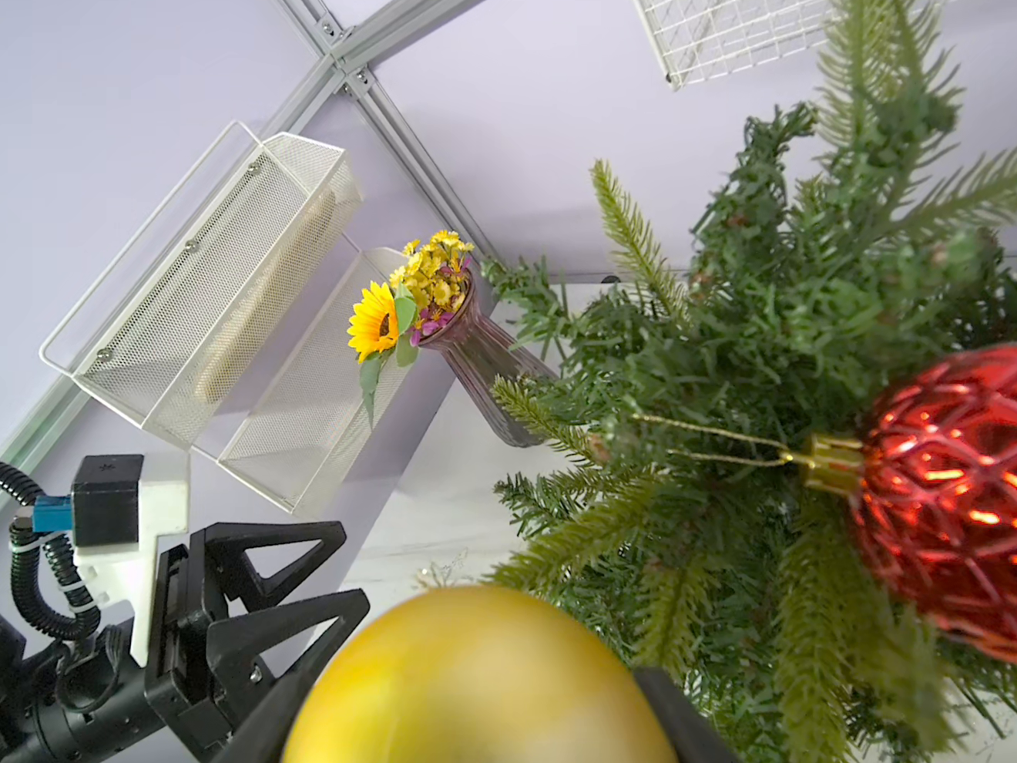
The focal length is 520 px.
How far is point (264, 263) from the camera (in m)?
0.494
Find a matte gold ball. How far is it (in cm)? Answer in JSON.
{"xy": [478, 749], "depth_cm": 6.5}
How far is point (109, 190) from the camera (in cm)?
53.3
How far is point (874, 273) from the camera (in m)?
0.102
